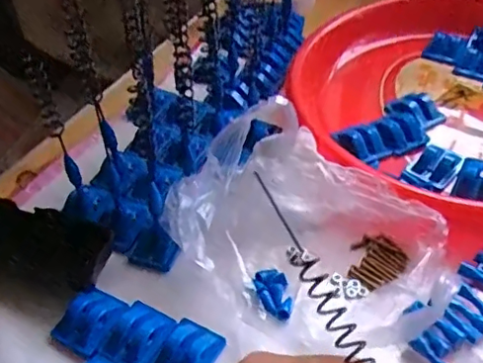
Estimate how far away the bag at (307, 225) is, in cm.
38.4
